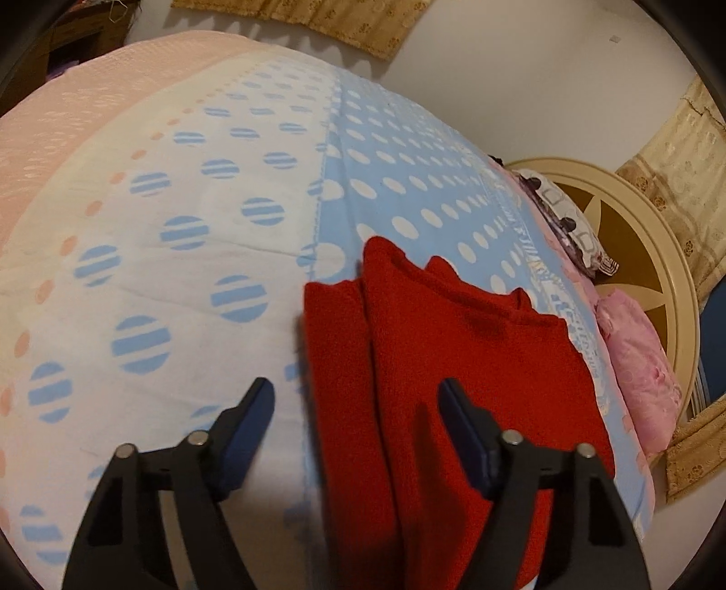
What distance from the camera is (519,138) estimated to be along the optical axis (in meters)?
1.399

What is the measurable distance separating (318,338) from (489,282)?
0.236m

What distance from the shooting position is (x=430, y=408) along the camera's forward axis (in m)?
0.132

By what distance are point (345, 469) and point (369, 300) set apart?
8.6 cm

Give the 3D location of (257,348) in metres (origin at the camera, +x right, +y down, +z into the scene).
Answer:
(-0.047, 0.019, 0.128)

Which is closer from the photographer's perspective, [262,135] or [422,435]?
[422,435]

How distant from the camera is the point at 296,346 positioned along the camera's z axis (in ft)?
0.457

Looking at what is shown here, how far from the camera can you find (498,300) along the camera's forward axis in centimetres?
26.5

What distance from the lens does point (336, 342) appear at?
126mm

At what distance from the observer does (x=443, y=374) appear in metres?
0.154

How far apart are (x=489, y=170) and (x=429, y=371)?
802 millimetres

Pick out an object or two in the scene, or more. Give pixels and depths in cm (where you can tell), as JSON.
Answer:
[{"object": "pink cushion", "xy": [635, 363]}, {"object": "bedcover", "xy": [181, 182], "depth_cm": 15.2}, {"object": "cream headboard", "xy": [635, 218]}, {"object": "patterned pillow", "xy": [567, 223], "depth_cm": 83.4}, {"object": "red knitted garment", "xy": [453, 363], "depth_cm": 16.5}]

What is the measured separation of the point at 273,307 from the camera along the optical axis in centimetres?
14.4

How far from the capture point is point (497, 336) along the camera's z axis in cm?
21.3

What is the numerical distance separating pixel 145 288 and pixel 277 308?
7.3 cm

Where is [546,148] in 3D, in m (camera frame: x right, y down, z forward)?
(1.199, -1.011, 1.208)

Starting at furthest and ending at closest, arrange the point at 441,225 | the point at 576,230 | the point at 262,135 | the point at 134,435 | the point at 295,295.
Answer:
the point at 576,230 > the point at 441,225 > the point at 262,135 > the point at 295,295 > the point at 134,435

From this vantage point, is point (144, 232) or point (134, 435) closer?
point (134, 435)
